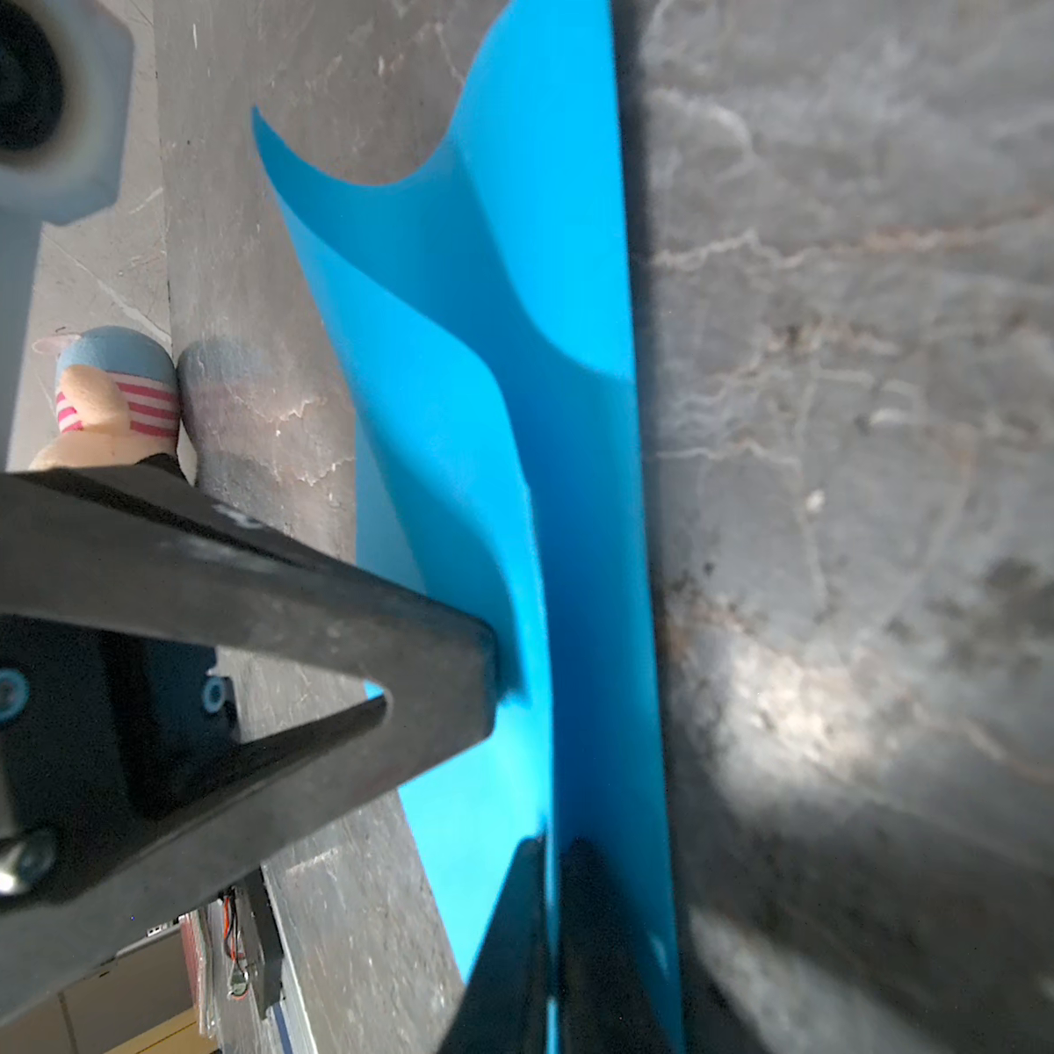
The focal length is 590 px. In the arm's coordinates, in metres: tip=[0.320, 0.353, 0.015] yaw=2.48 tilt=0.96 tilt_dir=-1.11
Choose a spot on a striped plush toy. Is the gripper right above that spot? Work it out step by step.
Striped plush toy: pixel (115, 375)
Where the gripper would land: (577, 851)
Error right in the image ≈ -0.419 m
Error up in the image ≈ 0.113 m
Image right, in the arm's axes = (cos(yaw), sin(yaw)) = (cos(2.48), sin(2.48)) = (-0.789, 0.614)
Image up, in the arm's axes = (-sin(yaw), cos(yaw)) = (-0.614, -0.789)
Move = error right * image right + error up * image up = -0.419 * (-0.789, 0.614) + 0.113 * (-0.614, -0.789) = (0.261, -0.346) m
Target = tip + move = (0.320, 0.353) + (0.261, -0.346) = (0.581, 0.007) m
Length of the move = sqrt(0.261^2 + (-0.346)^2) = 0.433 m
Lined up (within 0.02 m)? 0.433 >= 0.02, so no
